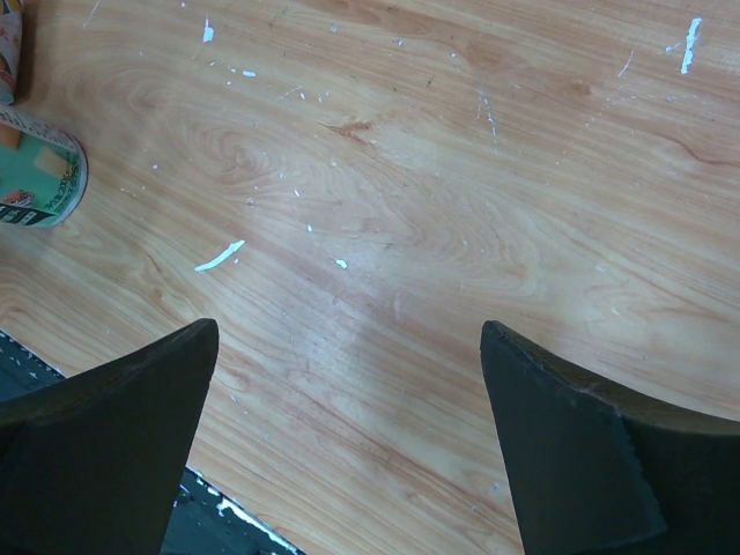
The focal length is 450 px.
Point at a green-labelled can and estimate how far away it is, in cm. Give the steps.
Position in the image: (42, 161)
Opposite edges: (43, 123), (43, 226)
Size in the image = 226 − 123 = 103 px
Physical size ≈ 6.1 cm
Distance = focal length × physical size ÷ size in the image = 450 × 6.1 ÷ 103 = 26.7 cm
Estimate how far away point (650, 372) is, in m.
0.19
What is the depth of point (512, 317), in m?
0.21
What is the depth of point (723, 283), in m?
0.19
